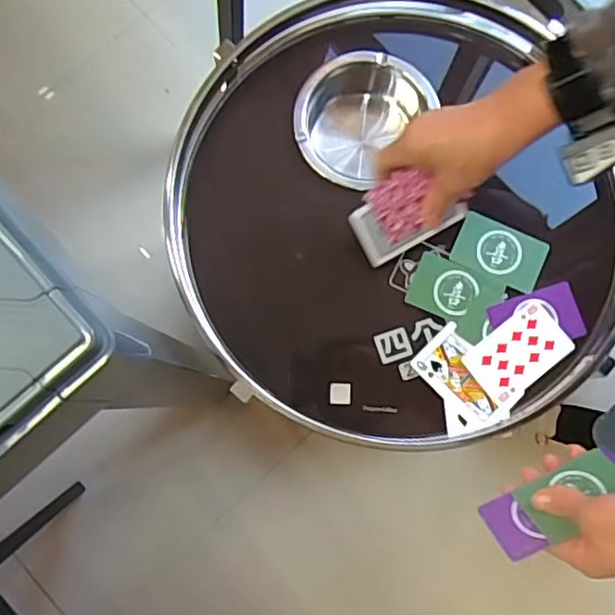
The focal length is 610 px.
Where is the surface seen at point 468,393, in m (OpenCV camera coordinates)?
(0.152, 0.081, 0.576)

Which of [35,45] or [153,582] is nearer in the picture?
[153,582]

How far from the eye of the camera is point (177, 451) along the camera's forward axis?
3.615 ft

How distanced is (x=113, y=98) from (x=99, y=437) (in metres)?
0.664

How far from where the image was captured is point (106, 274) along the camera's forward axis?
1.042 meters

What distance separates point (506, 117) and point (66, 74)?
103.3cm

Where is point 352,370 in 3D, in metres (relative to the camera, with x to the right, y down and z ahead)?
(0.085, 0.118, 1.148)

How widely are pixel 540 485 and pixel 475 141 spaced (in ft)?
0.934

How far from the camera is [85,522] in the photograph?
1.048 m

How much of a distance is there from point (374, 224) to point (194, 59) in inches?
34.03

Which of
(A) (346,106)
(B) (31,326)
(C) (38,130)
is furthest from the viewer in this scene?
(C) (38,130)

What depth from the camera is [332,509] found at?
1.150 m

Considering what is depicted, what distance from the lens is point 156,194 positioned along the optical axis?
3.888 feet

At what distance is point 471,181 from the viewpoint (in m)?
0.492

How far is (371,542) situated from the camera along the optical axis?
115.4 centimetres

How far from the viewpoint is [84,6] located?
121.2 cm

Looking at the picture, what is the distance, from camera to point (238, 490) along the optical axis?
112.8 centimetres

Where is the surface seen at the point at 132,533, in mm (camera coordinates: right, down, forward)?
(-309, 400, 1077)

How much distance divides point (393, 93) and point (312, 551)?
0.847 m

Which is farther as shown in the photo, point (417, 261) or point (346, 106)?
point (346, 106)

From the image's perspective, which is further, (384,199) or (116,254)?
(116,254)

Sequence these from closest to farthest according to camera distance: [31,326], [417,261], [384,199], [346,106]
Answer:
[31,326], [384,199], [417,261], [346,106]

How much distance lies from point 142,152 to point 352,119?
63.8 centimetres
